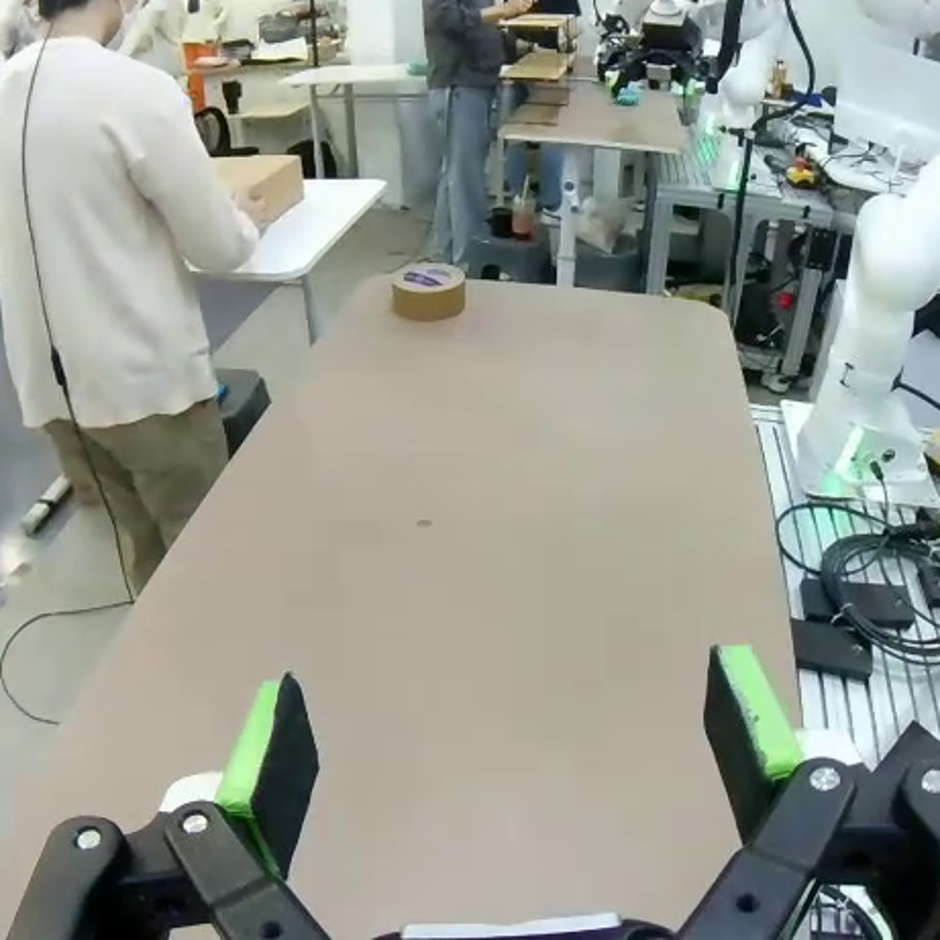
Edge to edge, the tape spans 104 millimetres.
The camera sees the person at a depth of 987 millimetres.
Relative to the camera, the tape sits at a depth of 1051 millimetres.
